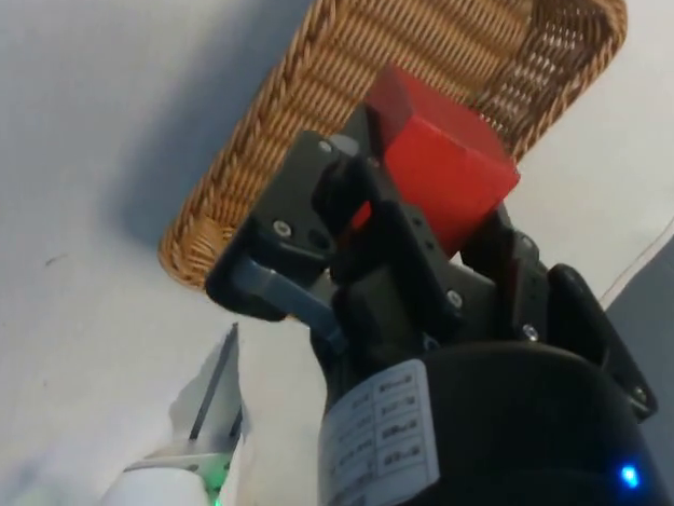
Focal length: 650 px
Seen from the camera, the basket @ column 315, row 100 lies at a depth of 43.0 centimeters.
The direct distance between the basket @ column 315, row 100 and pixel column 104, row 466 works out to 40.1 centimeters.
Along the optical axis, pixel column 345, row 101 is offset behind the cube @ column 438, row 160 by 24.1 centimeters.
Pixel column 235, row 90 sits 42.3 centimeters from the camera.
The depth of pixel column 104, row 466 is 60.9 centimeters.
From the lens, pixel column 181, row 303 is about 51.9 centimeters away.
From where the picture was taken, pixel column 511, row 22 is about 44.2 centimeters away.
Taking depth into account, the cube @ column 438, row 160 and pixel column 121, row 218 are 31.4 centimeters apart.
